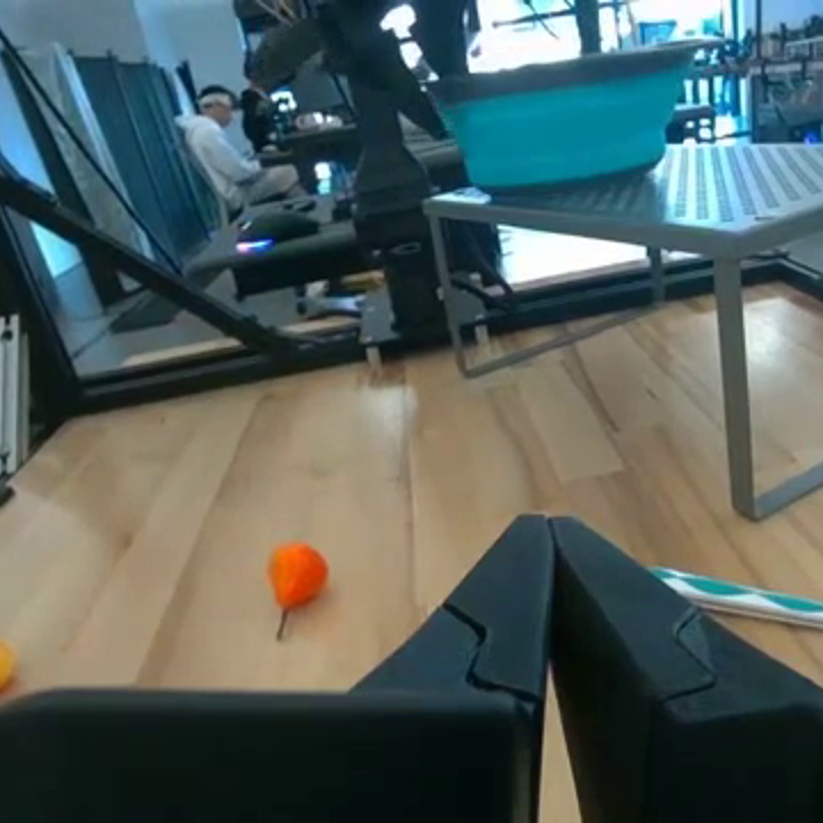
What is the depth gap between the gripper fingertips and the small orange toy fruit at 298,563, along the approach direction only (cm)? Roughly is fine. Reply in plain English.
24 centimetres ahead.
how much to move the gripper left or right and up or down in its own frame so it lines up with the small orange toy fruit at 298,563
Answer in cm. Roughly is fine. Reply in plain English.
Shift 11 centimetres to the left and 15 centimetres down.
